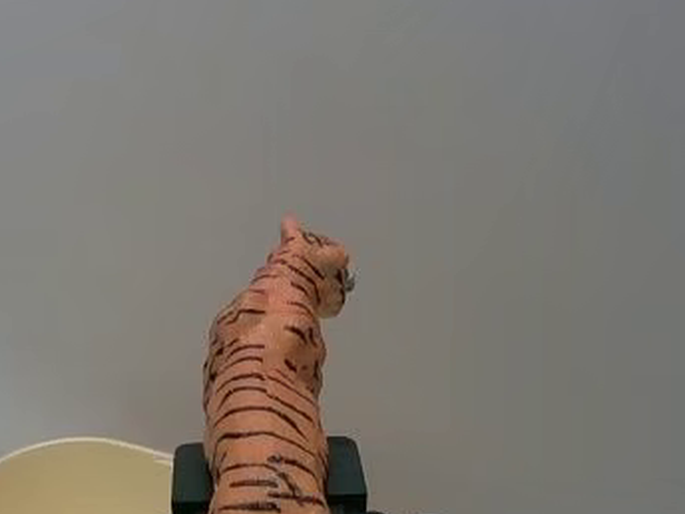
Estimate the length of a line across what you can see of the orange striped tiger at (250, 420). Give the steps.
Actual size: about 2.2 cm
Edge pixels: (206, 418), (320, 425)
Apparent size = sqrt((320 - 206)^2 + (425 - 418)^2) = 114 px
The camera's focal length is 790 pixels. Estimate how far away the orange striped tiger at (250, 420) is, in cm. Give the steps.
Distance from the camera = focal length * actual size / apparent size = 790 * 2.2 / 114 = 15.2 cm
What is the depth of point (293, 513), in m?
0.143
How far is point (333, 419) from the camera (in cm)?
36.4
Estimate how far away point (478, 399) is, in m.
0.324
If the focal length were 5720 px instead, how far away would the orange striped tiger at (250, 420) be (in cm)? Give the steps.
Distance from the camera = focal length * actual size / apparent size = 5720 * 2.2 / 114 = 110.4 cm
